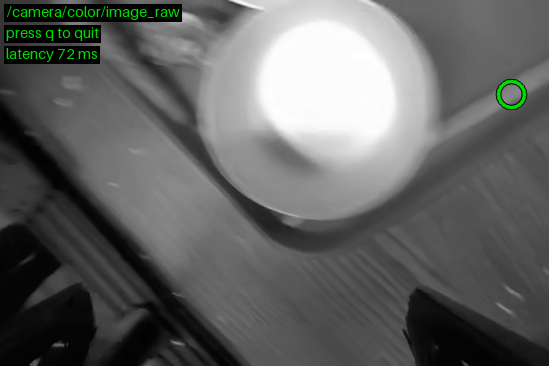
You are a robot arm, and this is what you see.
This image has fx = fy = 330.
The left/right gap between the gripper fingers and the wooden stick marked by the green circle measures 147 mm to the right.
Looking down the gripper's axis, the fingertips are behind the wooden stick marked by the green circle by 117 mm.
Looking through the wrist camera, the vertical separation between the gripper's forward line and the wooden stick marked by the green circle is 40 mm up.
